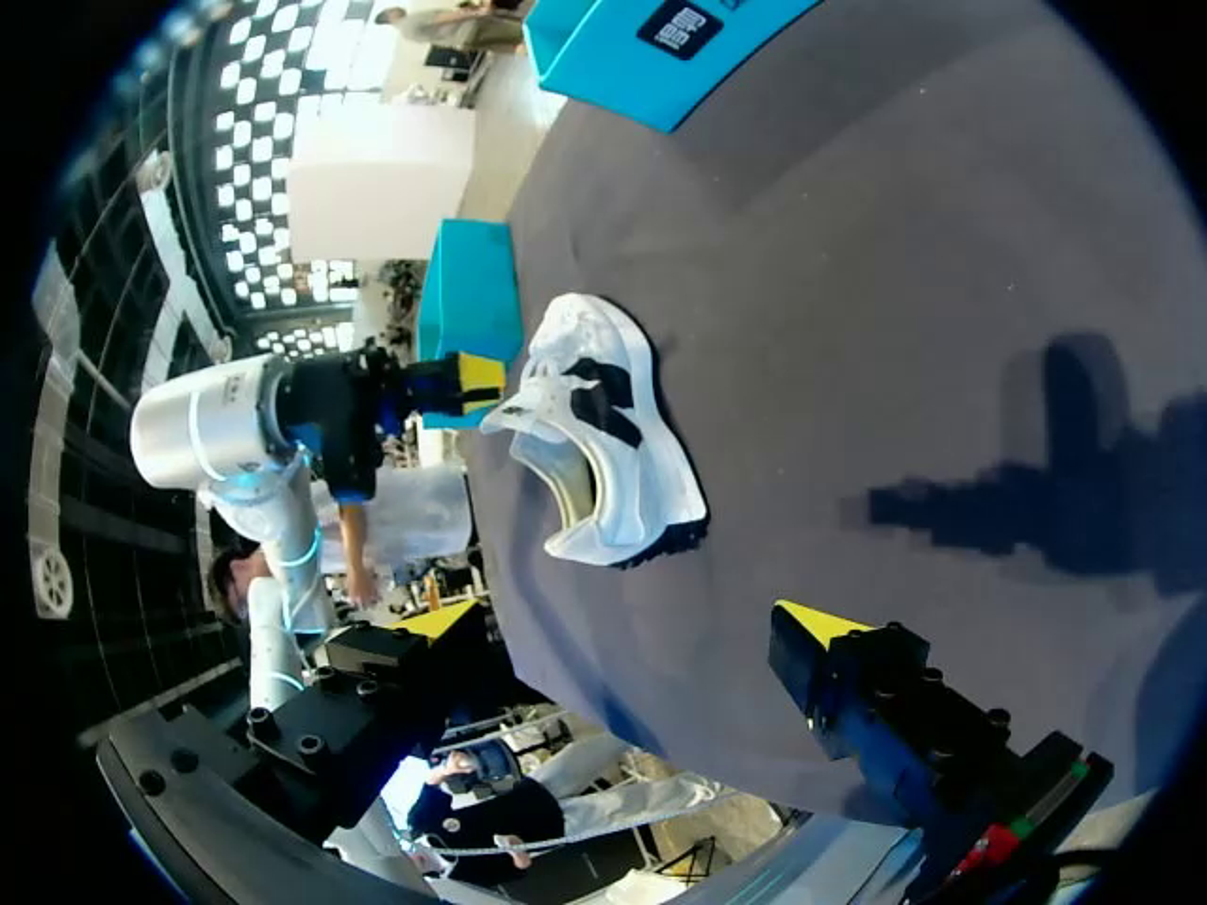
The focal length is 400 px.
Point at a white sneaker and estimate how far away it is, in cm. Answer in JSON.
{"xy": [593, 434], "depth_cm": 30.4}
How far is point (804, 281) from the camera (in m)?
0.221
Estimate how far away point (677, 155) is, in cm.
28.9
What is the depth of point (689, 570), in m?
0.344
